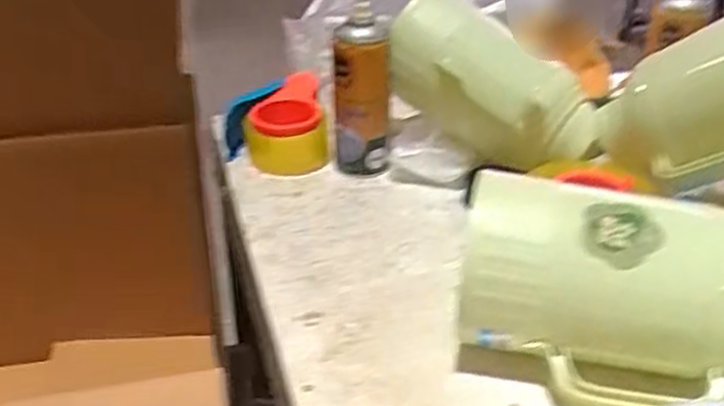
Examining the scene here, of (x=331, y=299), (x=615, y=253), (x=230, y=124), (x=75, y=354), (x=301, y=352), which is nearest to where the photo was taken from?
(x=615, y=253)

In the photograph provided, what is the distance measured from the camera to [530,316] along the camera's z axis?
559mm

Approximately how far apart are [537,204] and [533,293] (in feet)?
0.205

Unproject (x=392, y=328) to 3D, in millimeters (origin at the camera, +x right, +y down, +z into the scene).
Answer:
(25, 103, 639)

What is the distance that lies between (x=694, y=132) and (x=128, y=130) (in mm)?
591

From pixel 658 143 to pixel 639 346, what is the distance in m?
0.260

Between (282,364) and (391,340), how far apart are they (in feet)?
0.305

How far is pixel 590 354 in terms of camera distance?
1.869ft

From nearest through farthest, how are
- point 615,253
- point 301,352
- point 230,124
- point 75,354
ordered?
point 615,253, point 301,352, point 230,124, point 75,354

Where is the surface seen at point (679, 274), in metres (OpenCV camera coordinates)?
(0.211, 0.048, 0.518)

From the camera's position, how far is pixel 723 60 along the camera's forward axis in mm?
674

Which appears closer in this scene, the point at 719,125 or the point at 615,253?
the point at 615,253

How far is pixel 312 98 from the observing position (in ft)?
3.047

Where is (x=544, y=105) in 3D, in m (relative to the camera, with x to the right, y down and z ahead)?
(0.181, -0.097, 0.775)

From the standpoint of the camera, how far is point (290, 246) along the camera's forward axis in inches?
29.65

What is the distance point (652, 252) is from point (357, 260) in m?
0.279

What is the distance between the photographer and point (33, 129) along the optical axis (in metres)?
0.891

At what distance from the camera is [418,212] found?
0.813 metres

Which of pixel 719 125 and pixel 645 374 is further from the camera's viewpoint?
pixel 719 125

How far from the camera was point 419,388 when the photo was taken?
1.897ft

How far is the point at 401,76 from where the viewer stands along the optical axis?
0.806 m

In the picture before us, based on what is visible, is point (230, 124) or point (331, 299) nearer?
point (331, 299)

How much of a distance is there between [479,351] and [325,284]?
168 millimetres
